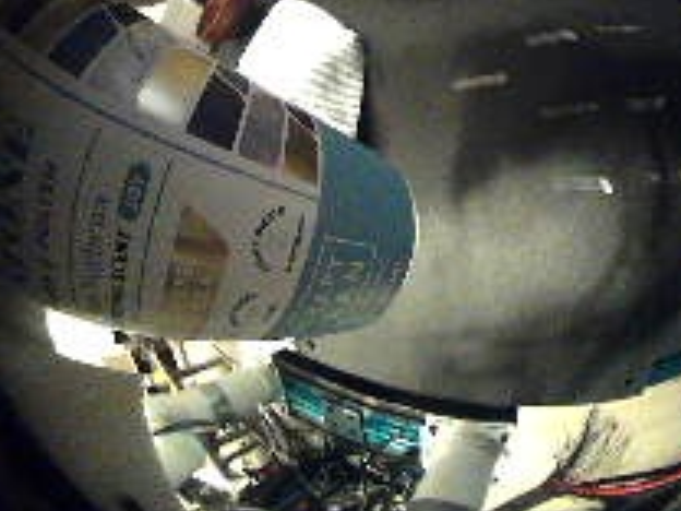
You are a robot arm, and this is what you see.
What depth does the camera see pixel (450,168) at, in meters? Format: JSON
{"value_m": 0.197}
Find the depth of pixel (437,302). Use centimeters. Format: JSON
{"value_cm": 23.2}
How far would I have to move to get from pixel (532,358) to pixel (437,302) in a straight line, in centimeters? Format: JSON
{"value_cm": 10.5}
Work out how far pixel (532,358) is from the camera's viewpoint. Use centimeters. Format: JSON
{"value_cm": 18.4}
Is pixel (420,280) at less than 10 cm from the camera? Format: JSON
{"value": false}
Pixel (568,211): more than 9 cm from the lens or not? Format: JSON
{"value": true}
